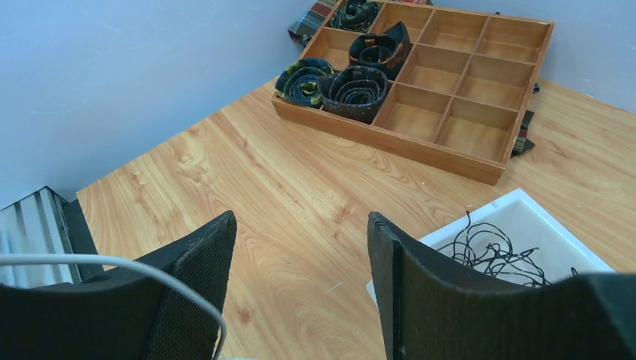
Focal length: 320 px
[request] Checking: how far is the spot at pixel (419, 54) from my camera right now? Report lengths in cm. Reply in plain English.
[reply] The spot at pixel (419, 54) sits 51.3 centimetres from the camera.
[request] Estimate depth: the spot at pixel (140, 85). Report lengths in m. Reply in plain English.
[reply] From the viewpoint of this photo, the spot at pixel (140, 85) is 0.525 metres away.
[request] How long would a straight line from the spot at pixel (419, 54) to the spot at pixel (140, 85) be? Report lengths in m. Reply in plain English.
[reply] The Euclidean distance from the spot at pixel (419, 54) to the spot at pixel (140, 85) measures 0.455 metres.
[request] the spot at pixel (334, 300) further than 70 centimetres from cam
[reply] No.
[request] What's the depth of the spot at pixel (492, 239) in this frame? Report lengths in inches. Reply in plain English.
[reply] The camera is separated from the spot at pixel (492, 239) by 12.9 inches.
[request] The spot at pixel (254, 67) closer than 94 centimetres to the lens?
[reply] Yes.
